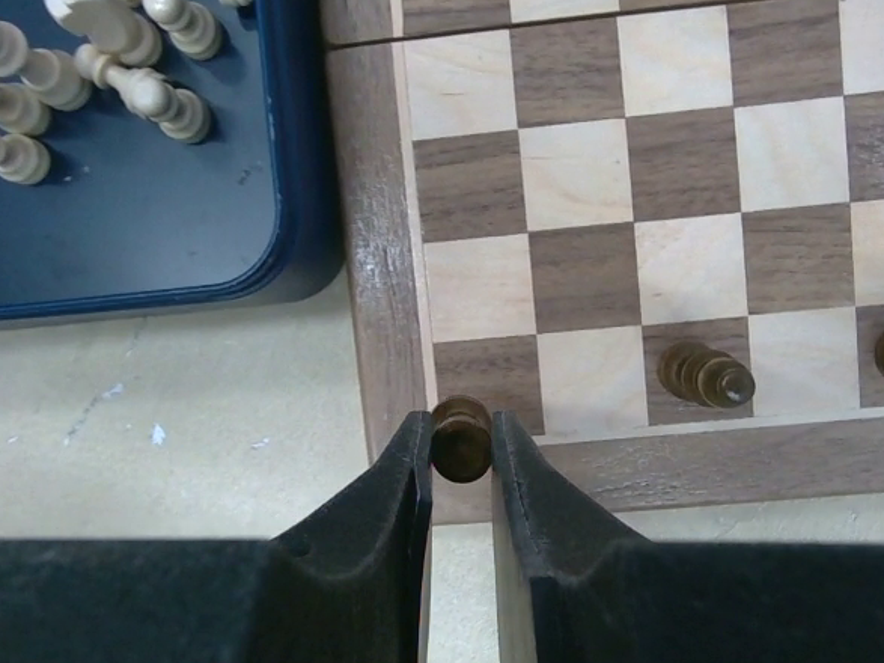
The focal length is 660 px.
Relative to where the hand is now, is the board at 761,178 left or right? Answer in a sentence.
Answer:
In this image, the board at 761,178 sits on the gripper's right.
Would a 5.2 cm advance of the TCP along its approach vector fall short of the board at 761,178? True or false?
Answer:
True
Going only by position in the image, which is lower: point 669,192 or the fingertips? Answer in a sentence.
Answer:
In the image, the fingertips appear lower than point 669,192.
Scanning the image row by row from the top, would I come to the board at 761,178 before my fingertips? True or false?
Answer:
True.
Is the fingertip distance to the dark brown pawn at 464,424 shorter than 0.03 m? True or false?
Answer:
True
